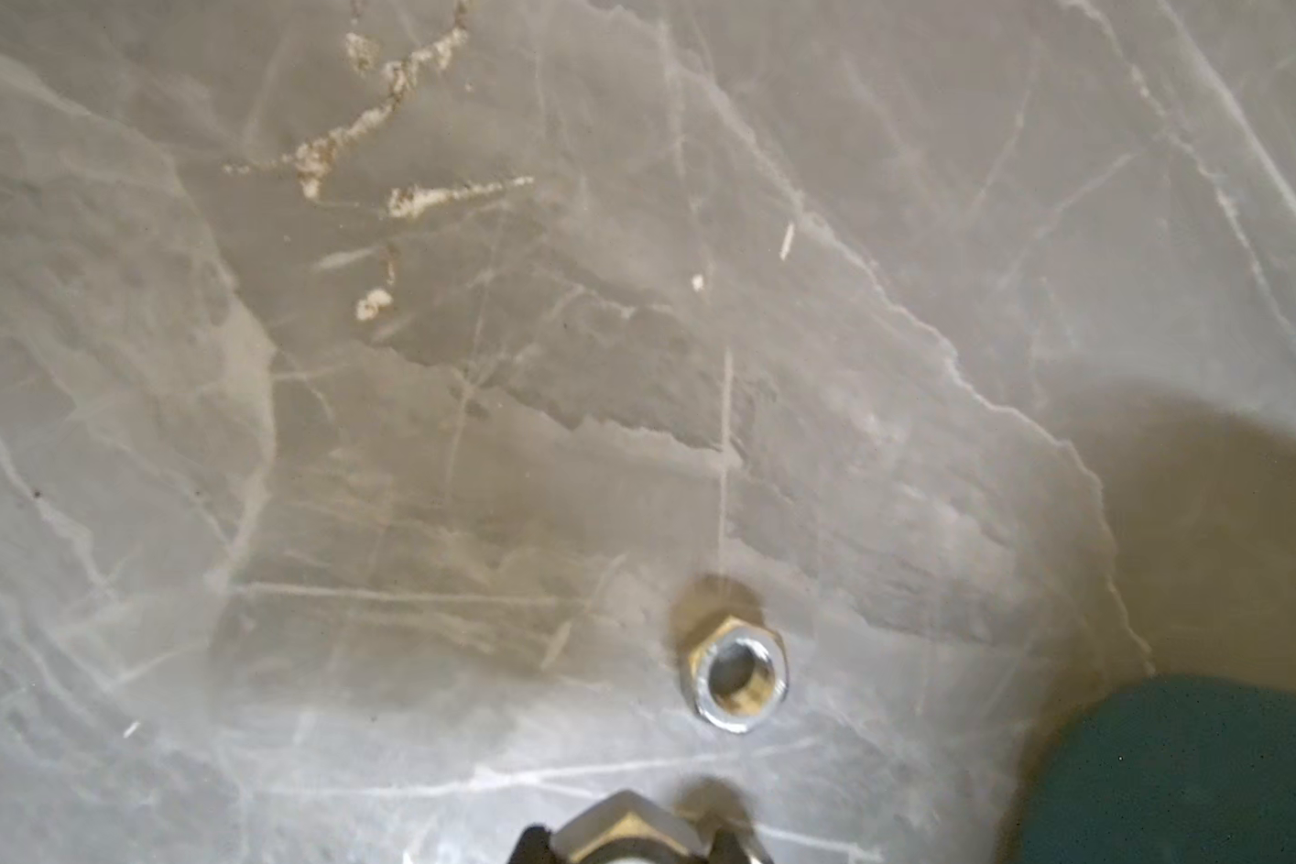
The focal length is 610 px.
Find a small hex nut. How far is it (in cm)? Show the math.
Pixel: (733, 667)
Endpoints: (695, 710), (780, 637)
Size in pixels = sqrt((780 - 695)**2 + (710 - 637)**2) = 112 px
Actual size ~ 2.3 cm
Distance from the camera = focal length * actual size / size in pixels = 610 * 2.3 / 112 = 12.5 cm
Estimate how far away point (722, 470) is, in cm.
13.9
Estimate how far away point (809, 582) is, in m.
0.143
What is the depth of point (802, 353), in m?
0.140
